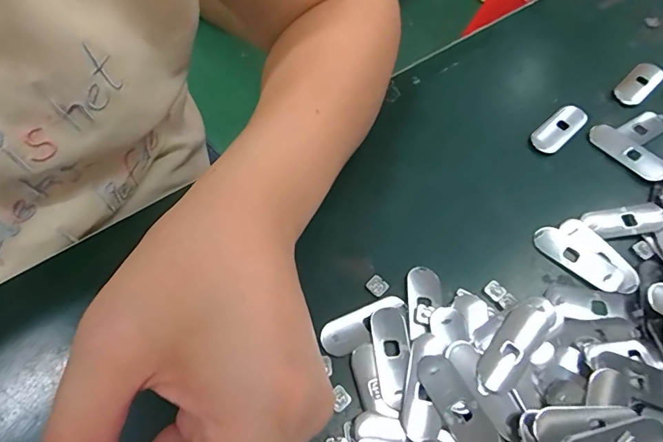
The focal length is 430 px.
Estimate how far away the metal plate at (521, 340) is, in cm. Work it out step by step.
Endpoints: (545, 298), (482, 394)
Real size ~ 5.9 cm
Size in pixels = sqrt((545 - 482)**2 + (394 - 298)**2) = 115 px
Depth = focal length * real size / size in pixels = 430 * 5.9 / 115 = 22.1 cm
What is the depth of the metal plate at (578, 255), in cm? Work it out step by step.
Endpoints: (535, 232), (619, 287)
Real size ~ 5.8 cm
Size in pixels = sqrt((619 - 535)**2 + (287 - 232)**2) = 100 px
Depth = focal length * real size / size in pixels = 430 * 5.8 / 100 = 24.9 cm
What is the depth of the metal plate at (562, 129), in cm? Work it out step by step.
Endpoints: (536, 149), (581, 108)
Real size ~ 4.2 cm
Size in pixels = sqrt((581 - 536)**2 + (149 - 108)**2) = 61 px
Depth = focal length * real size / size in pixels = 430 * 4.2 / 61 = 29.6 cm
